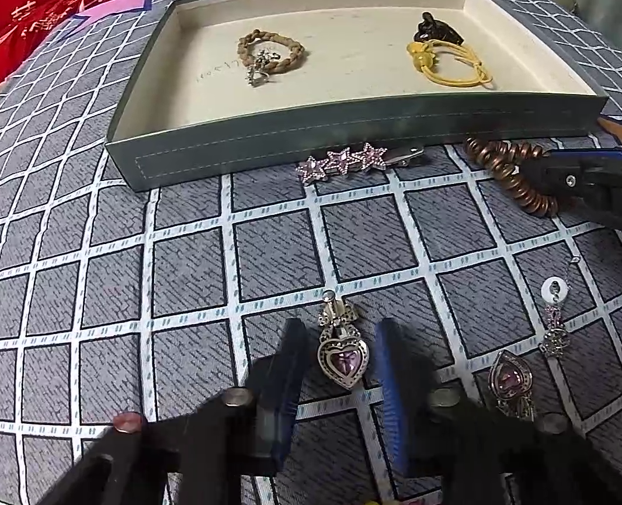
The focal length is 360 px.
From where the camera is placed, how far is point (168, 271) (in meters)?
0.151

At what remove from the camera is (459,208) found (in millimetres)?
158

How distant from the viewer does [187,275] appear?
0.149 meters

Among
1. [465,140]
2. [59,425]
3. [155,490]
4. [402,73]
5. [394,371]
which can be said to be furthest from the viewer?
[402,73]

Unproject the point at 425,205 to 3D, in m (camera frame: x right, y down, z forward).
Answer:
(0.053, -0.021, 0.159)

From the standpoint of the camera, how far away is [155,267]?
0.499ft

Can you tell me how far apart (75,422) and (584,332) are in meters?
0.221

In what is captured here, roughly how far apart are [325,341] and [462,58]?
223 millimetres

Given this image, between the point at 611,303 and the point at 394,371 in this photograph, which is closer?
the point at 394,371

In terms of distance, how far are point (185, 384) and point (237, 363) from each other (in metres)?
0.023

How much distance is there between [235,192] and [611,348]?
19.1 cm

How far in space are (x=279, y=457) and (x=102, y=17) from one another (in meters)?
0.557

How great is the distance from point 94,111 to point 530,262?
30.2 cm

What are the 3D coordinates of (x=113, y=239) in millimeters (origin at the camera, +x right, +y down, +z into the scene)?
(-99, -6, 161)

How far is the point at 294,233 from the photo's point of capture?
15.6 cm

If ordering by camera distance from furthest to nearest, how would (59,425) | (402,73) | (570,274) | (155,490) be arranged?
1. (402,73)
2. (570,274)
3. (59,425)
4. (155,490)

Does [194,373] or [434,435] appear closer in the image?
[434,435]

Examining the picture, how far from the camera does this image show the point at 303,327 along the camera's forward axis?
4.88 inches

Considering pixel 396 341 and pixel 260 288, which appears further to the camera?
pixel 260 288

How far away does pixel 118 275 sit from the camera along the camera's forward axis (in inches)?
5.93

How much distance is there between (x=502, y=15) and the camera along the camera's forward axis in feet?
0.767

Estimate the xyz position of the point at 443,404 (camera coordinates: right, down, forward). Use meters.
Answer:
(0.030, 0.036, 0.075)

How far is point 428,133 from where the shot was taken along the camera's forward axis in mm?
171
